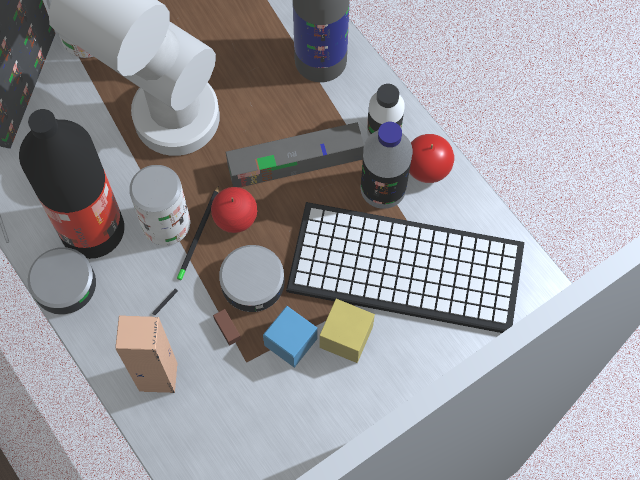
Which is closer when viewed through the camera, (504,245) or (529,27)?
(504,245)

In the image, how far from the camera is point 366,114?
5.381ft

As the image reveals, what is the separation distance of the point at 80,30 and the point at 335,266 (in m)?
0.468

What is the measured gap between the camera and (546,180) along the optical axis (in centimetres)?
261.2

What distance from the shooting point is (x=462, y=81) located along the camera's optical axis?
8.886ft

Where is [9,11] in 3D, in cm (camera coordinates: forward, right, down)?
(150.5, -40.6, -29.8)

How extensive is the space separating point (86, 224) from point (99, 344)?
167 mm

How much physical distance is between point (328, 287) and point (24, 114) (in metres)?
0.508

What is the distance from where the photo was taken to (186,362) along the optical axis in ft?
4.927

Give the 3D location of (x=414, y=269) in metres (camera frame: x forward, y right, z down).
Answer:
(1.533, 0.126, 0.039)

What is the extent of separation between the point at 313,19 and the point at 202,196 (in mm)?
287

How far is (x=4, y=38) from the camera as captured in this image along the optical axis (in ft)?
4.952

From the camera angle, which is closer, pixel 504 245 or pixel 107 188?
pixel 107 188

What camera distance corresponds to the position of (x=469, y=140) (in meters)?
2.650

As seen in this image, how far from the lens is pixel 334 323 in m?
1.465

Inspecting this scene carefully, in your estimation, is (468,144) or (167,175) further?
(468,144)

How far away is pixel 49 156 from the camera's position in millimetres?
1314
